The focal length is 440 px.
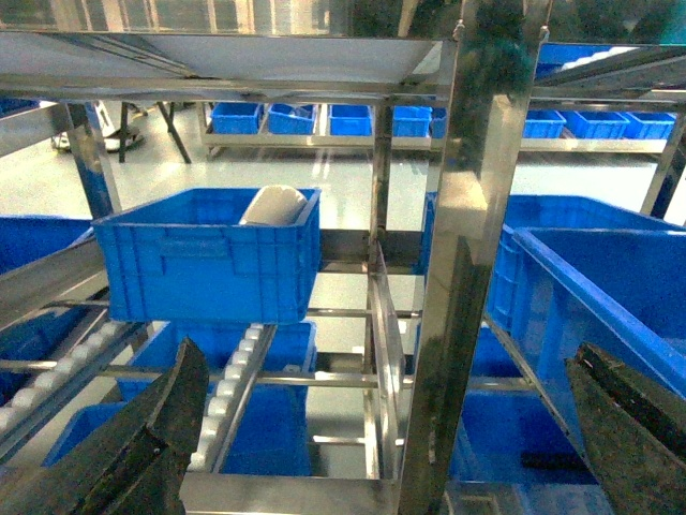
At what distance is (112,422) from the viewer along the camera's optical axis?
0.258 ft

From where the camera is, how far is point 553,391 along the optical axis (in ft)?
1.646

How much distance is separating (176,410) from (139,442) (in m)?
0.010

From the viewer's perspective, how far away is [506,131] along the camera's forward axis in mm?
213

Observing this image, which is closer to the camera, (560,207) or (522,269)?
(522,269)

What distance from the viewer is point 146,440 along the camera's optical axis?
7.9 centimetres

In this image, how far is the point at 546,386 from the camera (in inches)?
20.52

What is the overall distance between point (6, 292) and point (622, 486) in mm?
950

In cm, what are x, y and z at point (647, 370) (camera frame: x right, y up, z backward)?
(23.7, -8.3, -34.6)

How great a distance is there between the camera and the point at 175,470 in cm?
8.8

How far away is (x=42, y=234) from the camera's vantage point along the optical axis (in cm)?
115.0

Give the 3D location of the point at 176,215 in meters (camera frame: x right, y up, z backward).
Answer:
(-0.385, 0.115, -0.939)

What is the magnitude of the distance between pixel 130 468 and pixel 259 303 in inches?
24.36

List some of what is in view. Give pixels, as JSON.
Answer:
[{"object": "steel rack", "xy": [472, 269]}]

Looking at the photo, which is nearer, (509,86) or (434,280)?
(509,86)

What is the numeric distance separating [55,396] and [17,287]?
0.357 metres

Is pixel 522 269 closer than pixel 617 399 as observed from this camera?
No

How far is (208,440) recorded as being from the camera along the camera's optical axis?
46.2cm
